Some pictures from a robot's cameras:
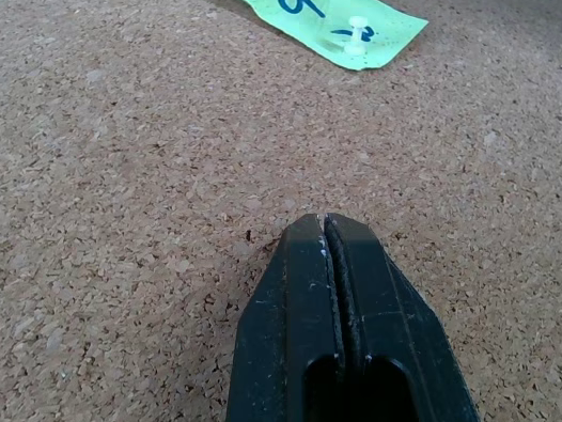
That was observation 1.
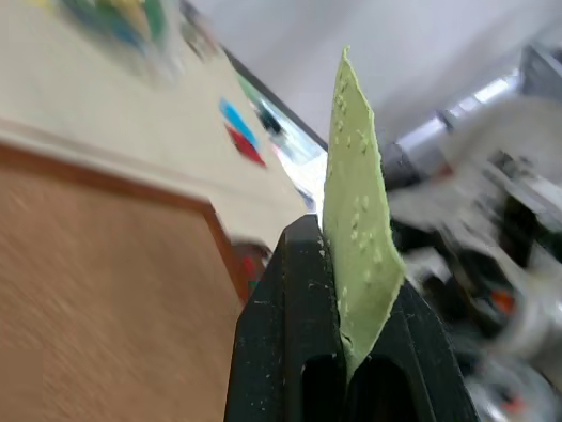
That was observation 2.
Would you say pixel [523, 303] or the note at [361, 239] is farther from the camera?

Pixel [523, 303]

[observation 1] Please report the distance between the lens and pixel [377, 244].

8.3 cm

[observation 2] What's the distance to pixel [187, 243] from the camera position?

32.2 cm

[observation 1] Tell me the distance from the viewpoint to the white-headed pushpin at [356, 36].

16.2 cm

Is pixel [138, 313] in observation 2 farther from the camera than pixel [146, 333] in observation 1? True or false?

True

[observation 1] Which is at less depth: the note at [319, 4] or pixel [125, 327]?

Pixel [125, 327]

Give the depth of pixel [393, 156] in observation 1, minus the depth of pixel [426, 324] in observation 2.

6.1 cm

